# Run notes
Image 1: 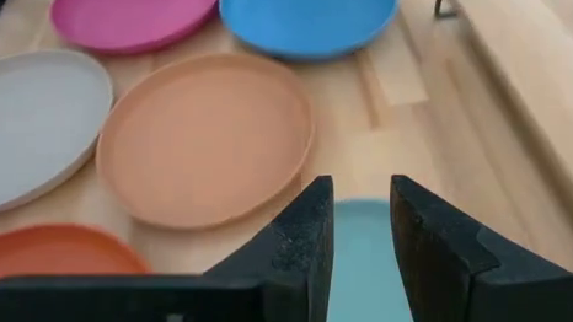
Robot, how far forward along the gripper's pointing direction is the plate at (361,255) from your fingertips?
147 millimetres.
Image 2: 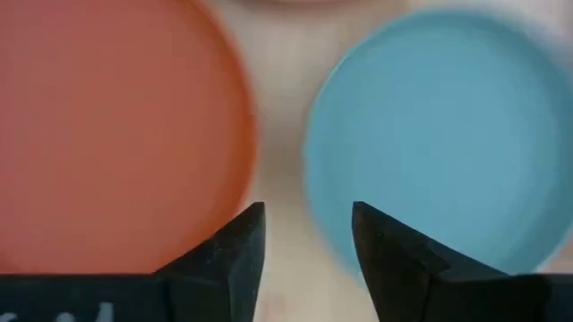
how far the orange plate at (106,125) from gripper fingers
148 millimetres.
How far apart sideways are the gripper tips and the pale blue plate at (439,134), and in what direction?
Right 95 millimetres.
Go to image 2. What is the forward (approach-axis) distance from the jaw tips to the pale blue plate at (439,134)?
97 millimetres.
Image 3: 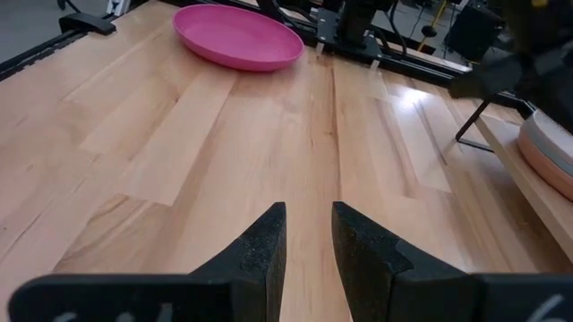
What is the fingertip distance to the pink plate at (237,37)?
425 millimetres.
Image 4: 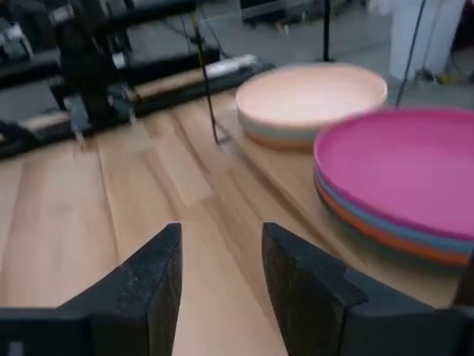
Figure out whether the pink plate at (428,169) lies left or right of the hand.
Right.
